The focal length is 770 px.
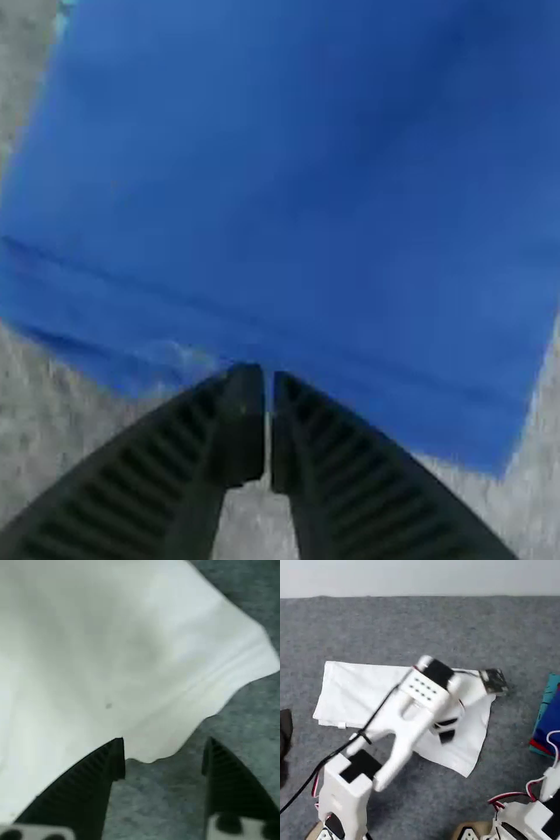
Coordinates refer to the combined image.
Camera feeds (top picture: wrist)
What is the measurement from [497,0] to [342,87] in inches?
1.73

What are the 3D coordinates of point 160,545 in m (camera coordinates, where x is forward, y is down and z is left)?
(0.092, 0.031, 0.014)

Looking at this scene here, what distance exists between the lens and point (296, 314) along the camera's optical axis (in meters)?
0.20

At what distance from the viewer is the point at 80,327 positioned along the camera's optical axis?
192 mm

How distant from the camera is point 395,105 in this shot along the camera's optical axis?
7.50 inches

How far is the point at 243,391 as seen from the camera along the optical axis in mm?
128

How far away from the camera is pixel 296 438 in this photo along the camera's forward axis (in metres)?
0.12

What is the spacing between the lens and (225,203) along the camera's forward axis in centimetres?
19.4

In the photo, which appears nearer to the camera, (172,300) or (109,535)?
(109,535)

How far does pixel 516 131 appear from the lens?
0.19 meters

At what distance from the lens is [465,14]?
188 mm

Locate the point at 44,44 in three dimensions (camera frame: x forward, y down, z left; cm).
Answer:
(23.5, -7.1, 7.1)

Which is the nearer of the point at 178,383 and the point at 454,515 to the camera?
the point at 454,515

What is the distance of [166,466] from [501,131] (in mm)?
125

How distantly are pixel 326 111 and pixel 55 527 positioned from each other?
127 mm

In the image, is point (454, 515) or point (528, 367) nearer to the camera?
point (454, 515)

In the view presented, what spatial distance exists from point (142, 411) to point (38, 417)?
32mm

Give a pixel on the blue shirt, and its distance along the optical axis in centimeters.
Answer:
(353, 109), 19.1 centimeters
